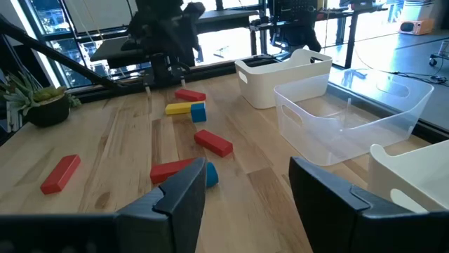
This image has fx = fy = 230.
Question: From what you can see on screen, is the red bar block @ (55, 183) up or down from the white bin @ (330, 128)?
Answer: down

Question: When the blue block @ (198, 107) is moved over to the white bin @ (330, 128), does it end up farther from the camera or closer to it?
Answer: closer

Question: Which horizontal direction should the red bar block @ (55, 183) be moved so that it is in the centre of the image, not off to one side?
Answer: right

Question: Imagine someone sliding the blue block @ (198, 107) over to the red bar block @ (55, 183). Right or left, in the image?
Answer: left

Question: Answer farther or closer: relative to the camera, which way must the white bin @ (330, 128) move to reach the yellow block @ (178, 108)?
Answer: farther

